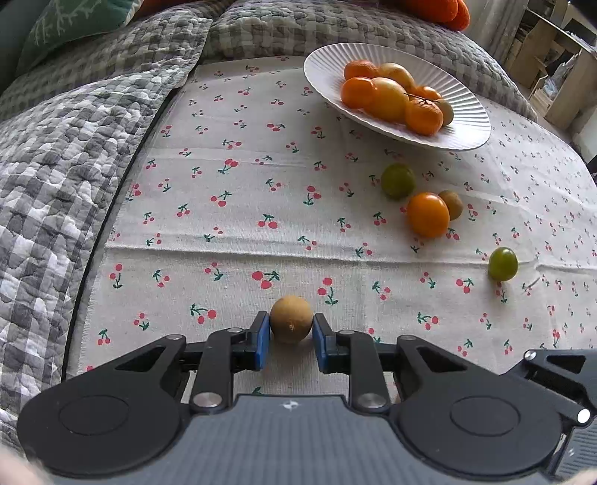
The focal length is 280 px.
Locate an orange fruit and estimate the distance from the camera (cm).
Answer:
[427, 215], 18.2 cm

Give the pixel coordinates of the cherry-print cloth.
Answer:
(243,194)

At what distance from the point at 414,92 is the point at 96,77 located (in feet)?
1.347

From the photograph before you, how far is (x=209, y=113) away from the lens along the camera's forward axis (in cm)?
25.5

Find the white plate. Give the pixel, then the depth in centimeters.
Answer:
(463,123), 23.1 centimeters

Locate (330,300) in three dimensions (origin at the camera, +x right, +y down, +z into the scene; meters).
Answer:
(0.026, 0.029, 0.176)

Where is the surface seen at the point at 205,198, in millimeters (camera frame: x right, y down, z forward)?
(-66, -44, 208)

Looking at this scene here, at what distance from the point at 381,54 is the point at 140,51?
315 mm

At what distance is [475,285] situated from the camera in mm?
182

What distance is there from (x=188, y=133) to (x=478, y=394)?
0.284 meters

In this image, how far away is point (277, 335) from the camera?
14.3 cm

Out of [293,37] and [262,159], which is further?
[293,37]

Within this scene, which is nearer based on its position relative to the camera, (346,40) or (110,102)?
(110,102)

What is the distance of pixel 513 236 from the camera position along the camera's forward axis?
20.3 cm

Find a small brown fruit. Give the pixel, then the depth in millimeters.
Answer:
(291,324), 138 millimeters

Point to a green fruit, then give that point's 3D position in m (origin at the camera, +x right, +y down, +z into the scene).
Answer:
(397, 180), at (0.084, -0.058, 0.200)

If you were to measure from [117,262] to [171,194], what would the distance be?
2.79 inches

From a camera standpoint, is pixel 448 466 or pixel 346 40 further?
pixel 346 40

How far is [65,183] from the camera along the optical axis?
0.158 meters

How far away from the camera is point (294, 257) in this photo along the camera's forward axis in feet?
0.615

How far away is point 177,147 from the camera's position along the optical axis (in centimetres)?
23.2

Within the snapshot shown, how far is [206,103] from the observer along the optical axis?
26.4cm
